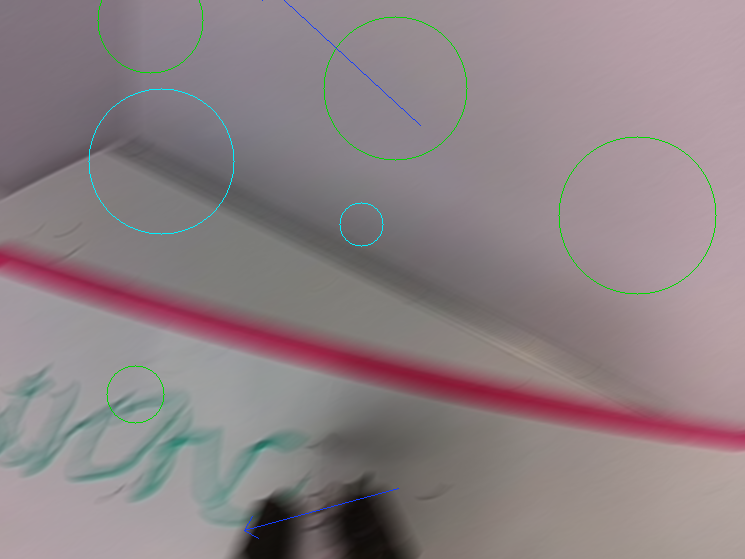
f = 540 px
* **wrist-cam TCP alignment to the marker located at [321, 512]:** 2 millimeters to the left / 11 millimeters up
